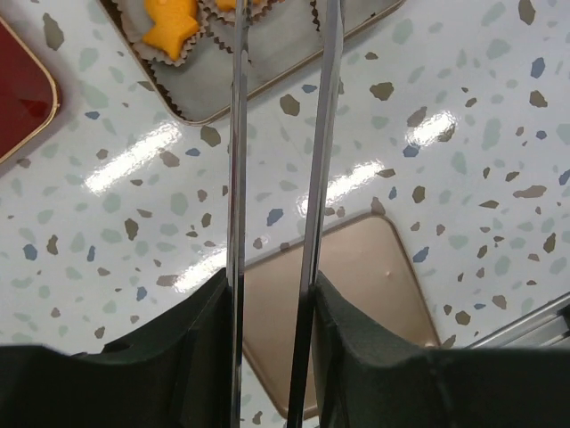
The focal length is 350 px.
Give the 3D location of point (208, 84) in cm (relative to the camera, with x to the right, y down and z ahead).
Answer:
(-6.5, -10.5, 27.4)

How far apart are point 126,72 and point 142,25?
0.040 metres

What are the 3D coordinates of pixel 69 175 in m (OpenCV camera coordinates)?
(-0.189, -0.036, 0.294)

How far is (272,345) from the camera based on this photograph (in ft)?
1.157

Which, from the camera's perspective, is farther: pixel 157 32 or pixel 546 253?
pixel 546 253

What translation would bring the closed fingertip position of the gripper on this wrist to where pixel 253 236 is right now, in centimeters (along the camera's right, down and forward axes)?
(-2.6, -0.6, 17.1)

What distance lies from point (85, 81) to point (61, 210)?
113 millimetres

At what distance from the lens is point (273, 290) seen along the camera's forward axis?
33.4 cm

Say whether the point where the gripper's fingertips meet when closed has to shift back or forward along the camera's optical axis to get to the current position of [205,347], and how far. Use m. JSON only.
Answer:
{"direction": "back", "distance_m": 0.058}

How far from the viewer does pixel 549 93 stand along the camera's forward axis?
0.969 feet

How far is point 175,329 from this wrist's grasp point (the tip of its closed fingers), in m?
0.068

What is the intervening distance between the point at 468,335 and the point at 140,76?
15.68 inches

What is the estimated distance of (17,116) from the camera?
277 mm

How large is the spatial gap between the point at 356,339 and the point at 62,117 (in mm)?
307

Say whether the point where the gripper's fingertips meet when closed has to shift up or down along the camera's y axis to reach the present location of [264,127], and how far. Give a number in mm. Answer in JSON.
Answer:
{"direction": "up", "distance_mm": 100}

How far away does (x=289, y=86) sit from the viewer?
283 millimetres

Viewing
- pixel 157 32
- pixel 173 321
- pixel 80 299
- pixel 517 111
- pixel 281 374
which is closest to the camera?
pixel 173 321

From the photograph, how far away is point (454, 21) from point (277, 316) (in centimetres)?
30.1

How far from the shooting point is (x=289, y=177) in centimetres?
30.5

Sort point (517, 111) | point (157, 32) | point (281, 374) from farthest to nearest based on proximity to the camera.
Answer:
point (281, 374) > point (517, 111) > point (157, 32)

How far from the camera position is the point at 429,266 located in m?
0.337

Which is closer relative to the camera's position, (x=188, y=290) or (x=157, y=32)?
(x=157, y=32)

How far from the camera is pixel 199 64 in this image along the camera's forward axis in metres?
0.268

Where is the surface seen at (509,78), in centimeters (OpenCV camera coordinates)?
(18.5, -11.7, 29.0)

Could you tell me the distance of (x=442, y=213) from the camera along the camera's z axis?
1.057 ft

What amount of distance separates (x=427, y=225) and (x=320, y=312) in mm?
257

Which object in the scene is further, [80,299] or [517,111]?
[80,299]
